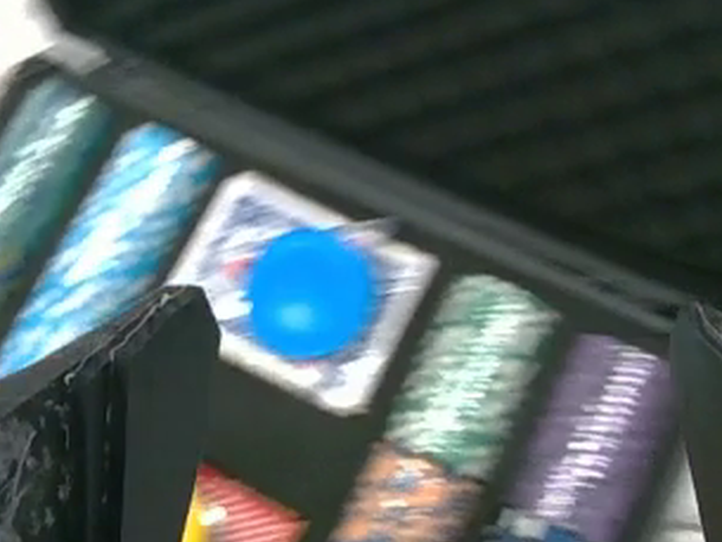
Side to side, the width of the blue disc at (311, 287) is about 0.048 meters.
